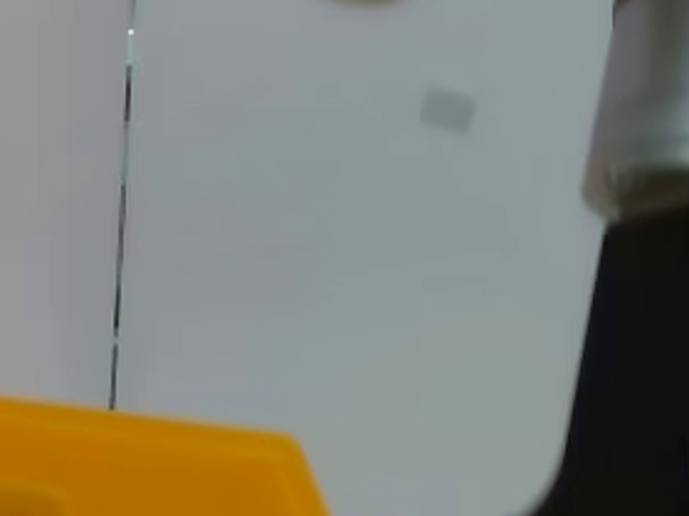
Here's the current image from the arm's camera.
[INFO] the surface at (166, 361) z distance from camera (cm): 90
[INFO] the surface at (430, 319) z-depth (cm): 85
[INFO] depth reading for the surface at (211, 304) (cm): 89
